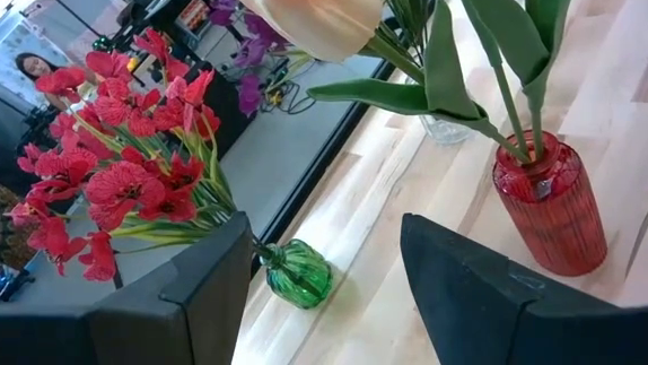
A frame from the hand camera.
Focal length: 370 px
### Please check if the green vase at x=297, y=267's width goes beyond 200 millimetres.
nope

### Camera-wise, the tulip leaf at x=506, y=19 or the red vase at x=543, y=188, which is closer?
the tulip leaf

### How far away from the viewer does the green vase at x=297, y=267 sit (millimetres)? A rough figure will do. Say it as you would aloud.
four hundred ten millimetres

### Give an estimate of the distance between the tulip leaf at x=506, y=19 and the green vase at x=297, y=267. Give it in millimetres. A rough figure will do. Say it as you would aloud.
three hundred twenty-four millimetres

